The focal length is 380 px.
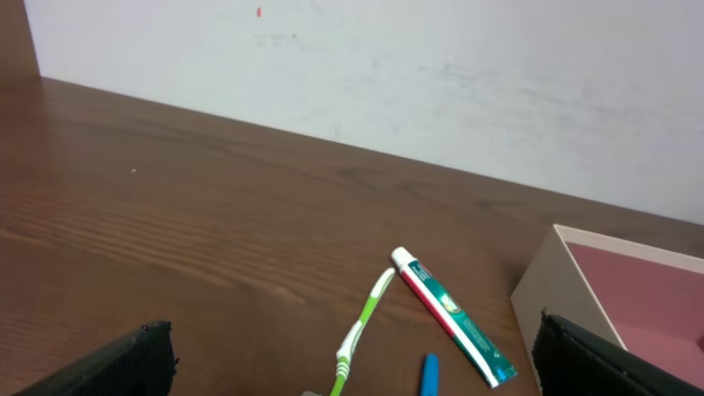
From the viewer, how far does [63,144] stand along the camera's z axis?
0.456 m

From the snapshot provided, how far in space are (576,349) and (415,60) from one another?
0.529m

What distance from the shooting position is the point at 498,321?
34.5cm

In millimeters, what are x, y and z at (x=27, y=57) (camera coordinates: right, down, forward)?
(-518, -224, 598)

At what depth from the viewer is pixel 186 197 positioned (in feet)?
1.358

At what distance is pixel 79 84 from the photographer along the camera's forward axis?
2.036ft

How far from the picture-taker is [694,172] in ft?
1.927

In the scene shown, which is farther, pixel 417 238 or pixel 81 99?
pixel 81 99

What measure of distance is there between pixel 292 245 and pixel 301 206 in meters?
0.072

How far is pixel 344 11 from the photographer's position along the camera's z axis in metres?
0.532

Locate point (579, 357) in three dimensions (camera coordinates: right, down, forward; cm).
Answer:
(4.6, 3.3, 7.7)

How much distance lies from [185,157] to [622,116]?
61.9cm

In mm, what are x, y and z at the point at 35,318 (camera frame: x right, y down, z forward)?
(-220, 84, 258)

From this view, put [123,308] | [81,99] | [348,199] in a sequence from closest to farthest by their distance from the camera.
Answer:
[123,308] → [348,199] → [81,99]

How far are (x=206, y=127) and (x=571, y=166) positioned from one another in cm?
57.1

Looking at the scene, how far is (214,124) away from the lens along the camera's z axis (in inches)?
23.24

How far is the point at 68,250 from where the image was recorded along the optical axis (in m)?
0.317

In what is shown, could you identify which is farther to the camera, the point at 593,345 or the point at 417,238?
the point at 417,238

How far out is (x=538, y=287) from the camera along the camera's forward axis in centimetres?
33.2

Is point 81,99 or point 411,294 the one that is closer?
point 411,294

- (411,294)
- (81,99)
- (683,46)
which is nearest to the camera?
(411,294)

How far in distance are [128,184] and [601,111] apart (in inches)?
25.13

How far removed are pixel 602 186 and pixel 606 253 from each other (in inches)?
13.47
